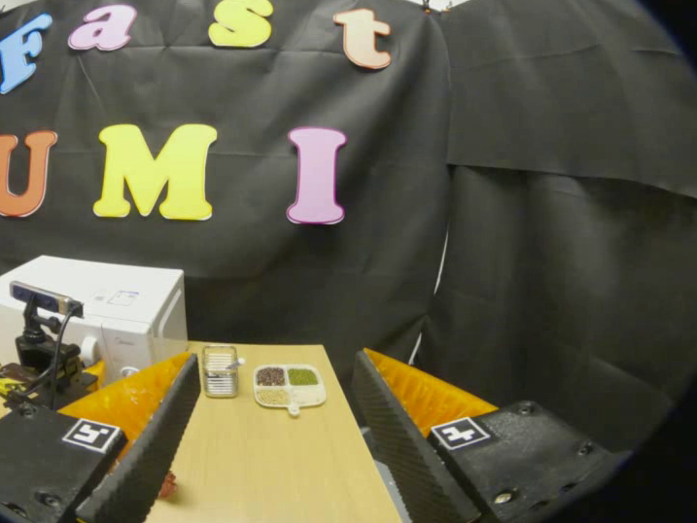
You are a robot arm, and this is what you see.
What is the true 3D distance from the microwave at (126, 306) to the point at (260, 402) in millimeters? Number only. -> 335
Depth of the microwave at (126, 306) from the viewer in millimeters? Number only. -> 418
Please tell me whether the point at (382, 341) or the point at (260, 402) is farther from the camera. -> point at (382, 341)
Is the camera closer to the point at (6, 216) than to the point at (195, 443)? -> No
